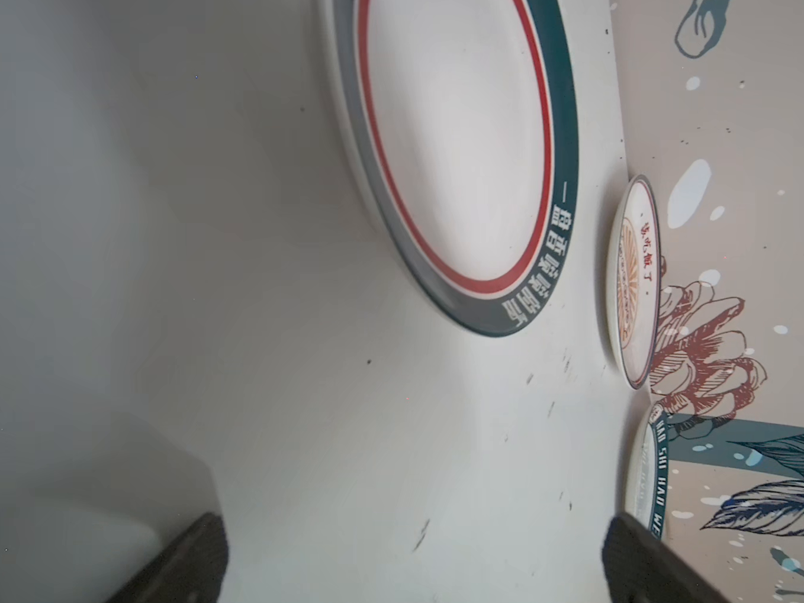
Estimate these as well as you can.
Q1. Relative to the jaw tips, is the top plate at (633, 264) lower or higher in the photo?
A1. In the photo, the top plate at (633, 264) appears higher than the jaw tips.

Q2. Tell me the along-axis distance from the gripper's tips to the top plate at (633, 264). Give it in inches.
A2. Estimated 11.8 in.

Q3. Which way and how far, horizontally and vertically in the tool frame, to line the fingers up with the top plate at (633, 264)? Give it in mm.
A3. The gripper should go 220 mm to the right and 54 mm down.

